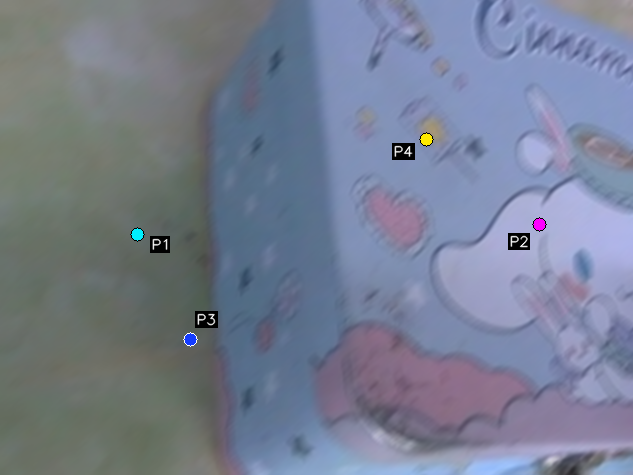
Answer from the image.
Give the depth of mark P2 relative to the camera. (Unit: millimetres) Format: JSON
{"result_mm": 189}
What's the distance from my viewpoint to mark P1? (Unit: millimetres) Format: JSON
{"result_mm": 220}
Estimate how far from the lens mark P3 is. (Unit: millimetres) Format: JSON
{"result_mm": 214}
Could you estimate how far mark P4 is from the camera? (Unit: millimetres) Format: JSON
{"result_mm": 181}
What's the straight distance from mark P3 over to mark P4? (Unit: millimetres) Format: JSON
{"result_mm": 84}
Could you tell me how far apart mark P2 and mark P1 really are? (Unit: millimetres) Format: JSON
{"result_mm": 108}
